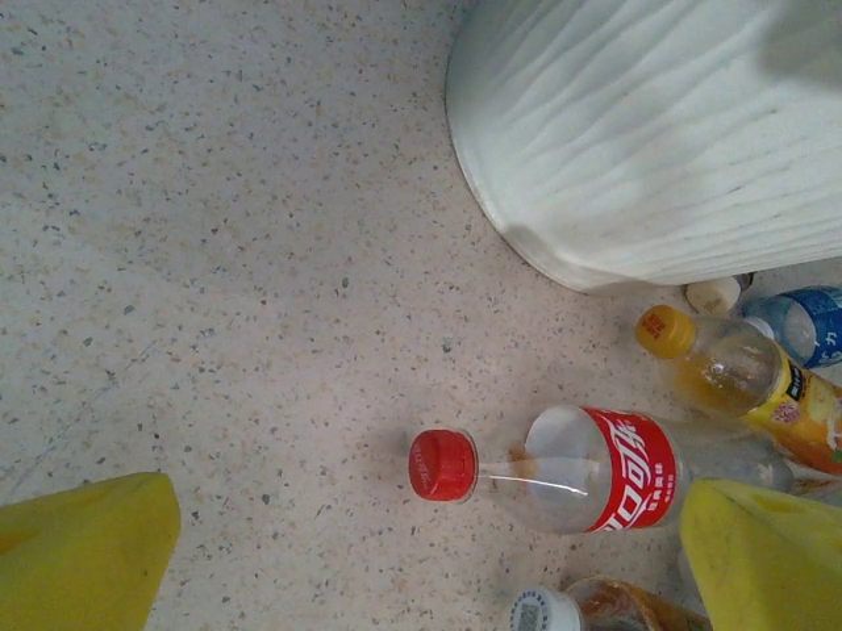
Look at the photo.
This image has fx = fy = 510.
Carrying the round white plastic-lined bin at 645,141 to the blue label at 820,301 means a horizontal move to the right in the frame.
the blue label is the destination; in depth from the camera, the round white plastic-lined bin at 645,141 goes farther
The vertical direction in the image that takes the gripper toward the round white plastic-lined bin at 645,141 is up.
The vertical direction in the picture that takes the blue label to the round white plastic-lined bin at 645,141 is up.
